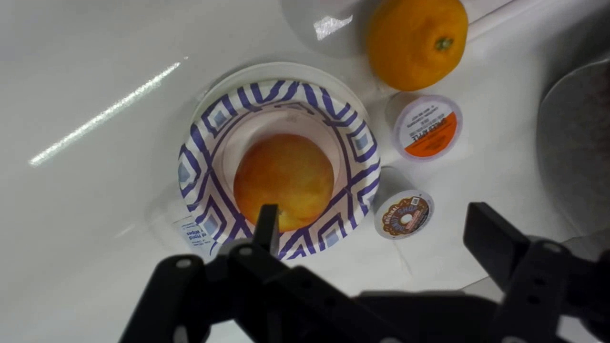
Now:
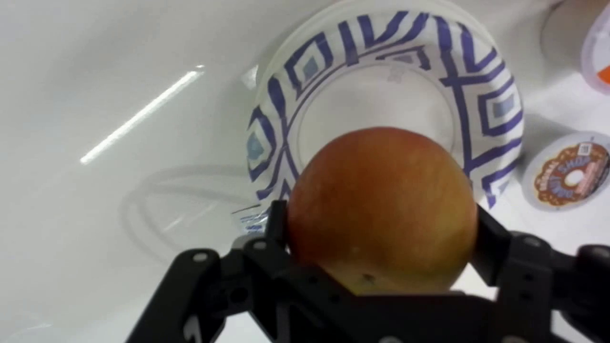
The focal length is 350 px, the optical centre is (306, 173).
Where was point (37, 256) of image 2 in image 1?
out of view
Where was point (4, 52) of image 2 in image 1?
out of view
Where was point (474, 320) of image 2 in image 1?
on the gripper
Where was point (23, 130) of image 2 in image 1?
out of view
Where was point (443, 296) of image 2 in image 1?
on the gripper
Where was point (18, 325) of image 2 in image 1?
out of view
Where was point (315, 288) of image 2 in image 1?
on the gripper
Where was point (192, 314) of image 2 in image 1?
on the gripper
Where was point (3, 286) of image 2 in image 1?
out of view
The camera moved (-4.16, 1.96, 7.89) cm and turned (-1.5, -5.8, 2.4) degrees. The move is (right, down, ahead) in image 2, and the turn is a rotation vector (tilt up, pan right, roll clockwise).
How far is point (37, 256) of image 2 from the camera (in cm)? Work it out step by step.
Same point in image 1: out of view, so can't triangulate
Depth: about 26.9 cm
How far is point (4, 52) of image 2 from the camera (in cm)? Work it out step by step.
Same point in image 1: out of view, so can't triangulate
Depth: about 19.4 cm
